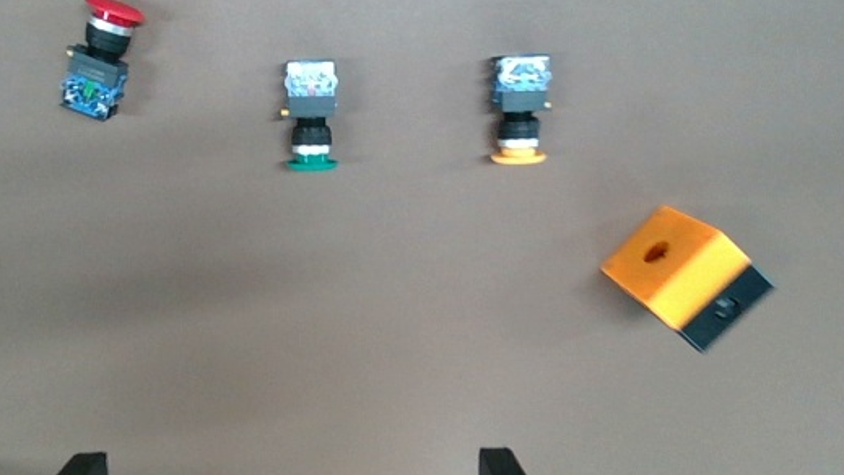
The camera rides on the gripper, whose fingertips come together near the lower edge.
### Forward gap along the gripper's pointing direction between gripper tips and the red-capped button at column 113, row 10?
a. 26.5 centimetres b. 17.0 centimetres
a

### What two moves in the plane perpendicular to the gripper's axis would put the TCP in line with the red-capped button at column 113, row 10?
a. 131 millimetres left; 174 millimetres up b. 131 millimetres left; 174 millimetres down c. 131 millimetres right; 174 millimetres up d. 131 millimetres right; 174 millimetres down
a

